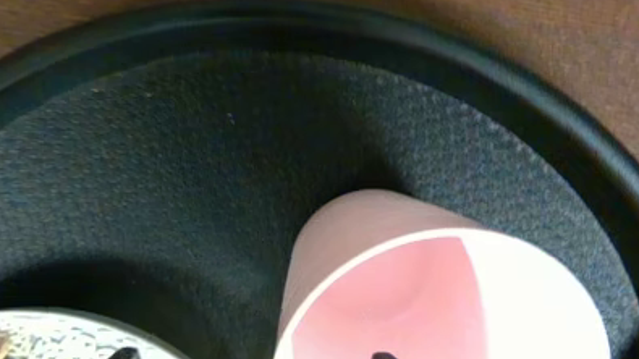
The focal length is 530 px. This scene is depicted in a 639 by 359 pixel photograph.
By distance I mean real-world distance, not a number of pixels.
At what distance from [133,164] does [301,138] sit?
6.4 centimetres

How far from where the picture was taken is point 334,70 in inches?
7.46

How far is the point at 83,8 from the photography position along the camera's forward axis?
0.596 ft

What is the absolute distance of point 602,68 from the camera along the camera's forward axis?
20.7 cm

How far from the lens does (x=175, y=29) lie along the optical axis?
17.3 cm

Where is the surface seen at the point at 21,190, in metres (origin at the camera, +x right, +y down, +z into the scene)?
(-0.113, 0.004, 0.187)

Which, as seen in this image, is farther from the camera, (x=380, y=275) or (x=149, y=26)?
(x=380, y=275)

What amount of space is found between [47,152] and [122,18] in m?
0.059

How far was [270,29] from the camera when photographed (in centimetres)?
17.7

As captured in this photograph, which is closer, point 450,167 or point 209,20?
point 209,20

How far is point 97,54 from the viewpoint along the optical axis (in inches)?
6.78

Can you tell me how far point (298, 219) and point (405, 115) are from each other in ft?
0.179

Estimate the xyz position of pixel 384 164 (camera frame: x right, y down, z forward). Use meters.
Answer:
(0.023, -0.006, 0.200)

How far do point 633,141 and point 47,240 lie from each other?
227 millimetres

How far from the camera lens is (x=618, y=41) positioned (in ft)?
0.676

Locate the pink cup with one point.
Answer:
[448, 348]

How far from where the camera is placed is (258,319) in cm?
20.7
